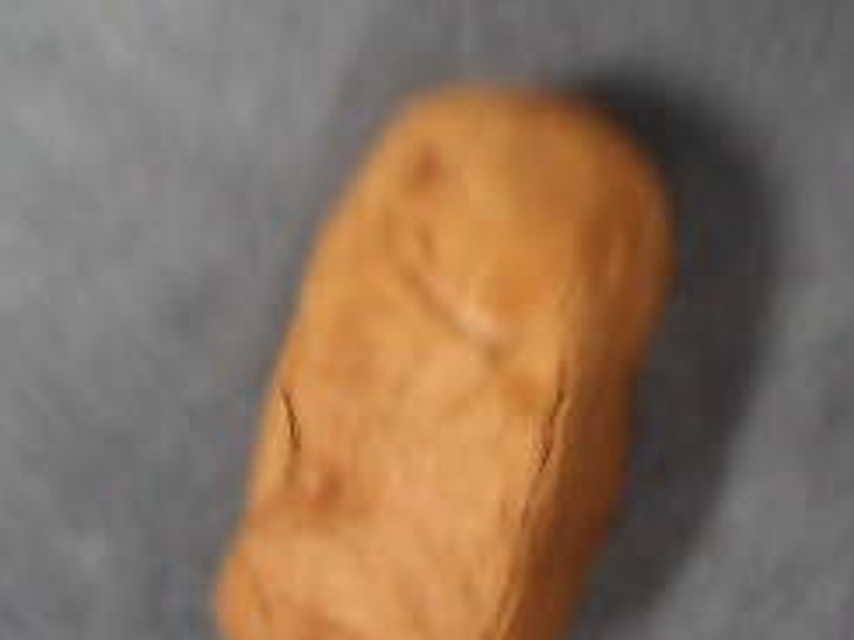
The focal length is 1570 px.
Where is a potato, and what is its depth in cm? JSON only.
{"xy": [449, 393], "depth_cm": 20.6}
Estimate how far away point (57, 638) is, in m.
0.274
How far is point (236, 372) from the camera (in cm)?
26.8
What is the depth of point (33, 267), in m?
0.286
